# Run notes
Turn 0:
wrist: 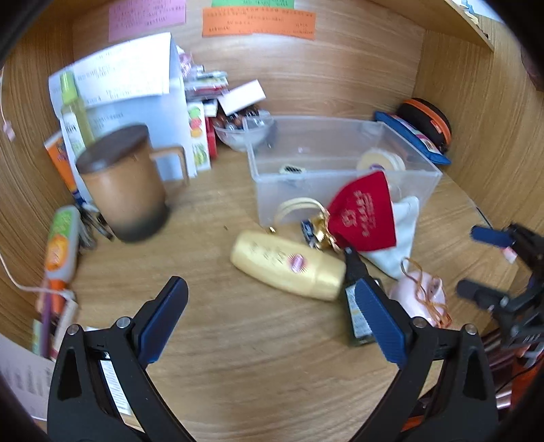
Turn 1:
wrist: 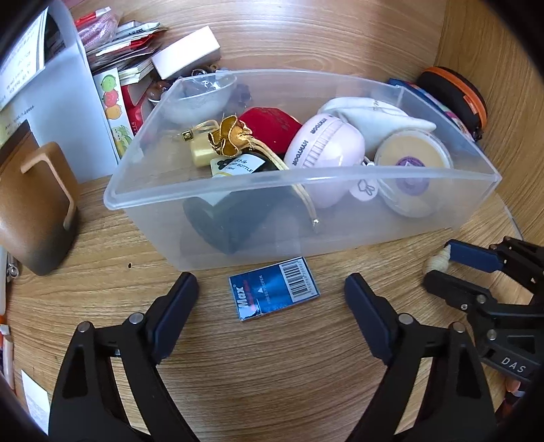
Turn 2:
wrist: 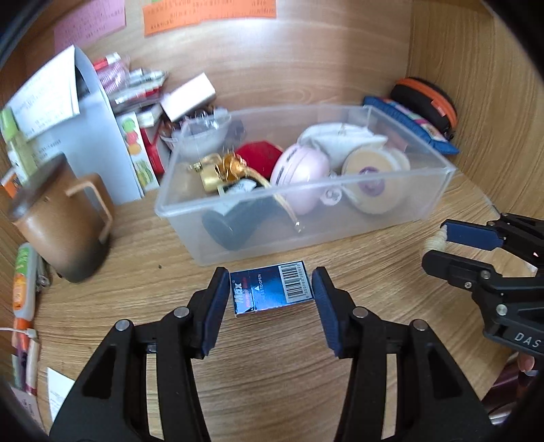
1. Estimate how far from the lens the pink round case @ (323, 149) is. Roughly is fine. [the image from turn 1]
Depth: 0.11 meters.
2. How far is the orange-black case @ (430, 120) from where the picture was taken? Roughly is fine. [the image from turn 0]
0.33 meters from the camera.
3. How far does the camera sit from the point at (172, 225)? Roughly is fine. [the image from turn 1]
0.08 meters or so.
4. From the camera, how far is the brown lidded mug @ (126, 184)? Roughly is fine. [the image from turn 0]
I'd say 0.16 meters.
